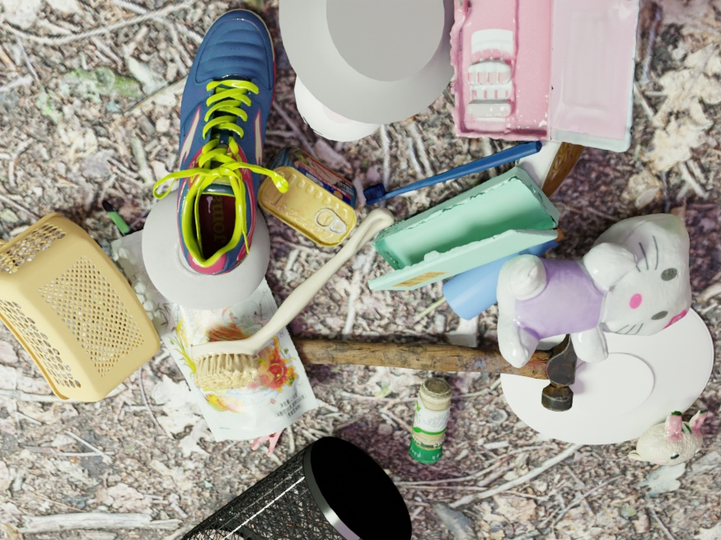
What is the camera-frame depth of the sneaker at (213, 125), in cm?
67.6
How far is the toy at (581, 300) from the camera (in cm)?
73.9
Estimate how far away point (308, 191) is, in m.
0.73
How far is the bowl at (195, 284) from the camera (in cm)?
77.0
